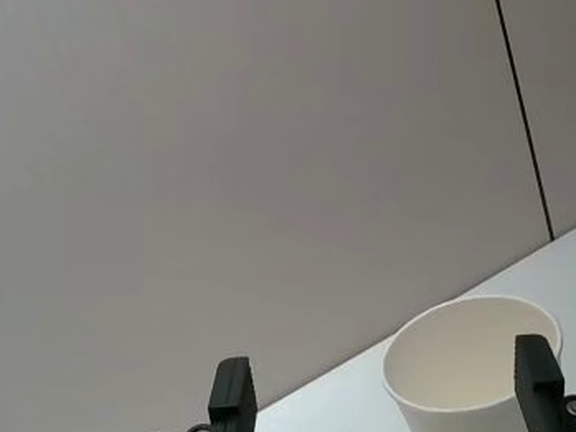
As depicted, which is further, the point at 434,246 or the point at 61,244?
the point at 434,246

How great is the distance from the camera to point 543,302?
50.4 centimetres

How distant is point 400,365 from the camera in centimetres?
32.9

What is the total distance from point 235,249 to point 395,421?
0.16 m

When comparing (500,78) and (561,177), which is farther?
(561,177)

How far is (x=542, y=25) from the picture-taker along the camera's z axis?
1.752 feet

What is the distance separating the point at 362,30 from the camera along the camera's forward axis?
1.569 feet

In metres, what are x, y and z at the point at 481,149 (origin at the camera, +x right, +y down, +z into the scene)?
(0.165, -0.057, 0.541)

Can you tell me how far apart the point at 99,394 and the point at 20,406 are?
0.05m

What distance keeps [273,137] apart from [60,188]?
0.15 metres

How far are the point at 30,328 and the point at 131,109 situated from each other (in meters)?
0.16

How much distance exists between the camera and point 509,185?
561 millimetres

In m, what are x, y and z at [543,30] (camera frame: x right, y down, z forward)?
(0.223, -0.161, 0.536)

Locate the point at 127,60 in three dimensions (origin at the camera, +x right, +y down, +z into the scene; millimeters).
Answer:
(-103, -102, 427)

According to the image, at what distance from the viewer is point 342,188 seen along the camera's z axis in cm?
50.4

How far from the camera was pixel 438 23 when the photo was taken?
0.50 m

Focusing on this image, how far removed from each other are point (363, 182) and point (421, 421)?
0.25 meters

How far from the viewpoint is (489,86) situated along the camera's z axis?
0.53 m

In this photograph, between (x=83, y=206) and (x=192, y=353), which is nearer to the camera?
(x=83, y=206)

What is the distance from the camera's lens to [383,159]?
51.0cm

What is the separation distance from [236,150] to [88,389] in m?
0.19

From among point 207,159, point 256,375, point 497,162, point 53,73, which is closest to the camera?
point 53,73

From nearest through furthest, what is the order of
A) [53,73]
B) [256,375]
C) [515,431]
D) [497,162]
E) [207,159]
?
[515,431], [53,73], [207,159], [256,375], [497,162]
